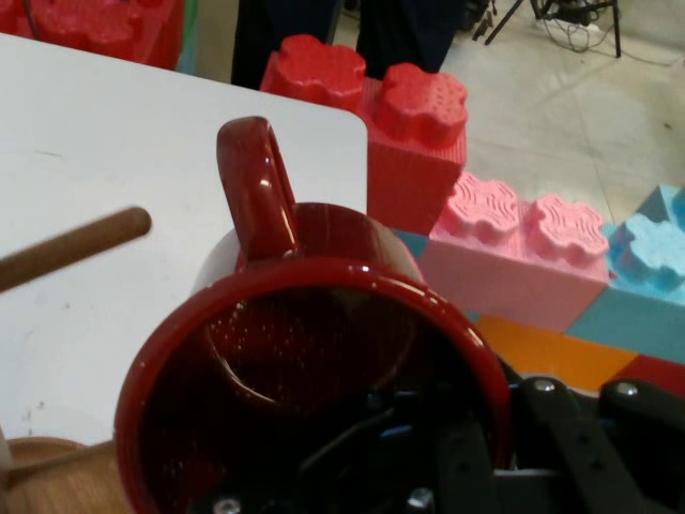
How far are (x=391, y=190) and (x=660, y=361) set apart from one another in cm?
64.2

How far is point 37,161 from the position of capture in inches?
23.13

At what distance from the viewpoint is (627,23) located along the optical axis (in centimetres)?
259.0

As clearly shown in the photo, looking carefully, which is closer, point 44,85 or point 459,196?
point 44,85

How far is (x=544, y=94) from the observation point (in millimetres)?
2067

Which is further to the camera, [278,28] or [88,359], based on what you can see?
[278,28]

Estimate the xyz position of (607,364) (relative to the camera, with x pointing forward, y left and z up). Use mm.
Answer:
(1217, -492, -202)

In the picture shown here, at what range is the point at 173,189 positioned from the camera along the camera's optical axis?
604 mm

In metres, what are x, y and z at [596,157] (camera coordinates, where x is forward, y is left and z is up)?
(1.905, -0.740, 0.289)

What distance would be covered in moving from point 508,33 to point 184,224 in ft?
6.58

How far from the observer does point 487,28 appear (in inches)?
89.05

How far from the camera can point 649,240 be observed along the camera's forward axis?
41.48 inches

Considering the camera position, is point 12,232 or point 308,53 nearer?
point 12,232

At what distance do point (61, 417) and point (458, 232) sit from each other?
67.7 cm

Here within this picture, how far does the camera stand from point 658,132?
210.2cm

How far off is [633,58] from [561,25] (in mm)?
288

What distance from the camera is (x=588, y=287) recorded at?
104.4cm

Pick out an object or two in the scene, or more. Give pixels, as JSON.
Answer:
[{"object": "peg", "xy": [74, 250]}]
